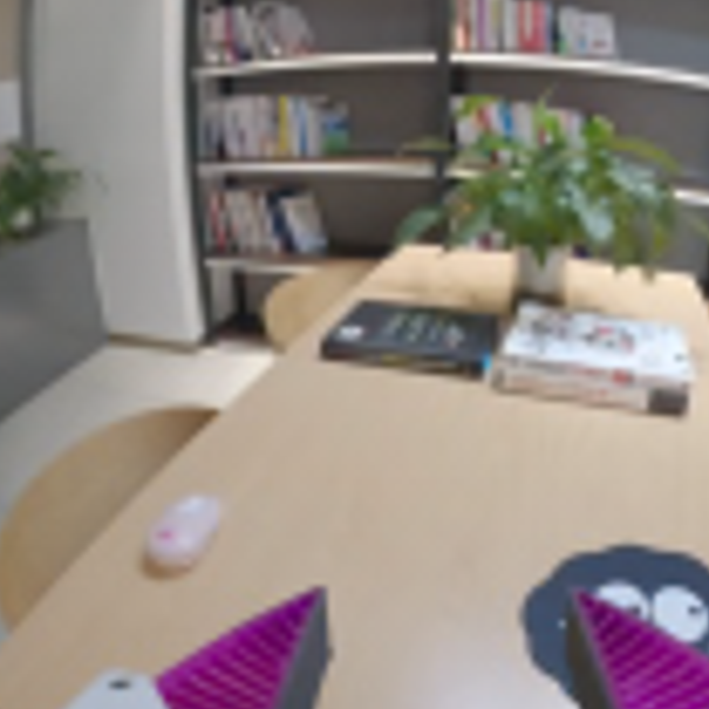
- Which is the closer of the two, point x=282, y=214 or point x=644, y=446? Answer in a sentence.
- In the depth comparison of point x=282, y=214 and point x=644, y=446, the closer one is point x=644, y=446.
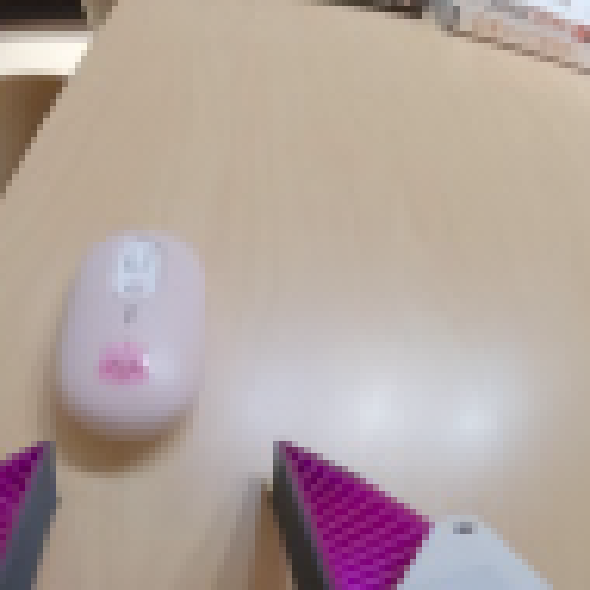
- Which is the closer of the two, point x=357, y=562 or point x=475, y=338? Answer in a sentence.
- In the depth comparison of point x=357, y=562 and point x=475, y=338, the closer one is point x=357, y=562.
